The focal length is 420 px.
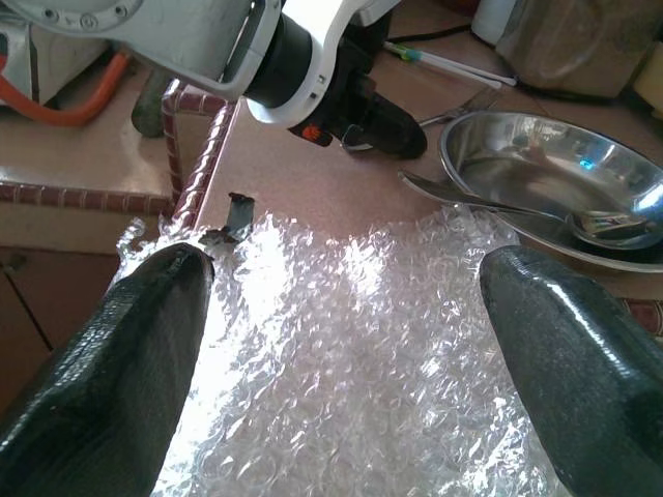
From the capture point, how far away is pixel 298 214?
0.245m

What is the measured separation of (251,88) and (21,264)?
0.438m

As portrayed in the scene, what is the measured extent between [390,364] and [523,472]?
0.050m

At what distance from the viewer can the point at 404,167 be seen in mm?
297

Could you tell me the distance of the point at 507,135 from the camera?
30.6 cm

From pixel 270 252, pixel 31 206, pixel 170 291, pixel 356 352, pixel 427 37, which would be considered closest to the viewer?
pixel 170 291

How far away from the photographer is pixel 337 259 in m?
0.187

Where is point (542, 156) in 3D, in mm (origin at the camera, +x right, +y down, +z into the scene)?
(157, -63, 308)

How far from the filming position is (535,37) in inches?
16.36

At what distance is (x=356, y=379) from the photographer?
14.1cm

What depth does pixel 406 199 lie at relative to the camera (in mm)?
268

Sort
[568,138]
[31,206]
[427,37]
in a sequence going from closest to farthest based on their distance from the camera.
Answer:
[568,138] → [31,206] → [427,37]

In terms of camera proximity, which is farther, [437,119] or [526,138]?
[437,119]

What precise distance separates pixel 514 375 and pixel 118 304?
0.248 feet

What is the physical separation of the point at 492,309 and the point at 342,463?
0.068 metres

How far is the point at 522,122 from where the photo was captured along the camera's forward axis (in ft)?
1.009

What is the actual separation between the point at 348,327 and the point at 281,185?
5.29 inches

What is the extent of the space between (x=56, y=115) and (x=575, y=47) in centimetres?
55.7

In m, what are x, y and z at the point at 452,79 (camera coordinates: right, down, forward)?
(0.126, -0.172, 0.437)

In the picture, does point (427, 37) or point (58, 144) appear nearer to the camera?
point (58, 144)

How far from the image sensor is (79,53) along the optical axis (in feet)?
1.861

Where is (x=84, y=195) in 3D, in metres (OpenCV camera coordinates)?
(-0.253, -0.046, 0.416)
